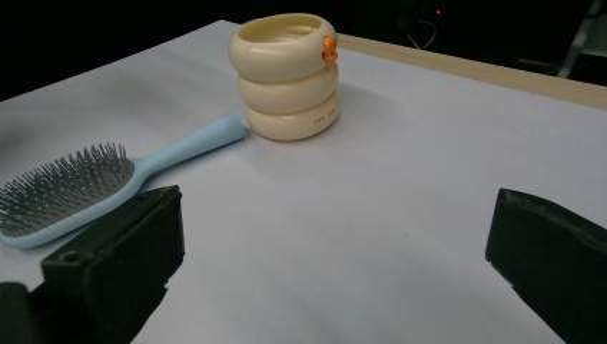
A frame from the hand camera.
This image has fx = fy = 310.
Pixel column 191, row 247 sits 237 mm from the camera.
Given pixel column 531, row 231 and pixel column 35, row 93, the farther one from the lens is pixel column 35, row 93.
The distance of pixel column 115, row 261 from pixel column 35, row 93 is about 621 mm.
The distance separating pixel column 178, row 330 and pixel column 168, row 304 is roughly 21 mm.
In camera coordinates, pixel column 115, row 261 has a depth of 63 mm.
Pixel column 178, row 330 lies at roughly 191 mm from the camera.
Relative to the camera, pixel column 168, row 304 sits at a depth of 205 mm.
